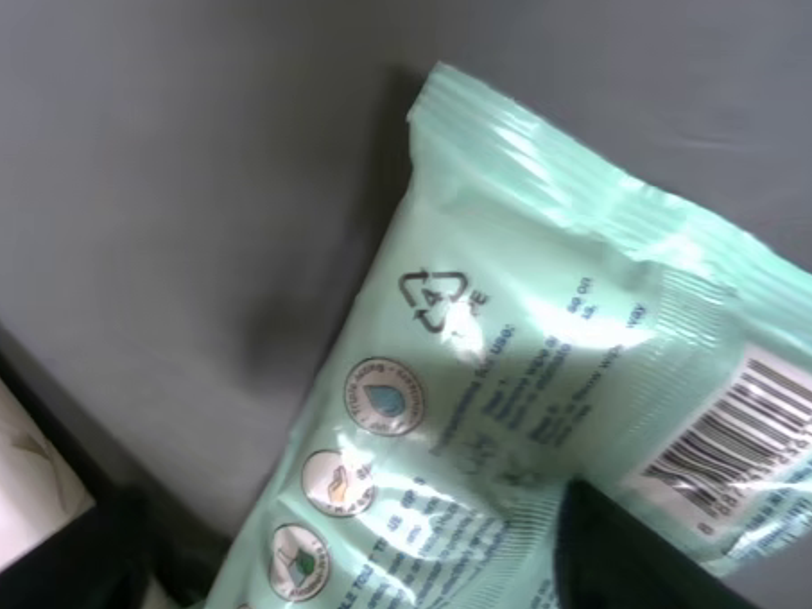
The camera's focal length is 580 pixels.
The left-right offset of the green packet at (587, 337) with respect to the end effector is 0.040 metres to the right.
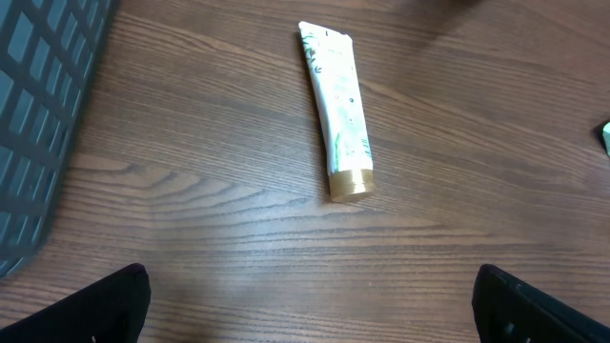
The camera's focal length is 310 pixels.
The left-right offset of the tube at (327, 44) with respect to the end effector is 0.024 metres to the right.
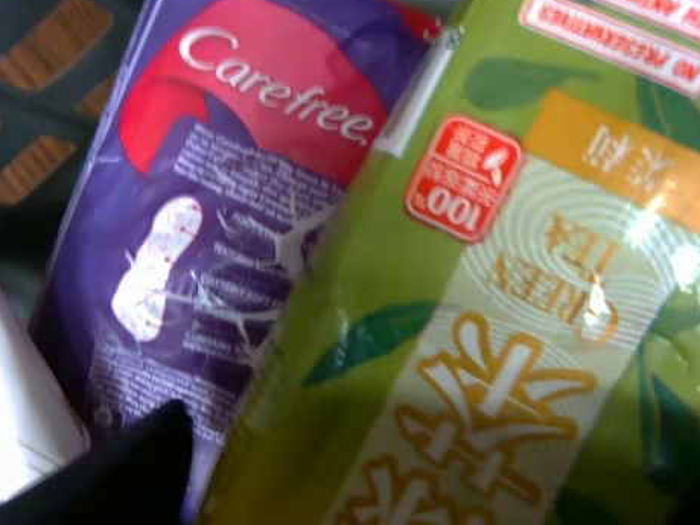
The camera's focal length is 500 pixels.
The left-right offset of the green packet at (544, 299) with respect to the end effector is 0.020 metres to the right.
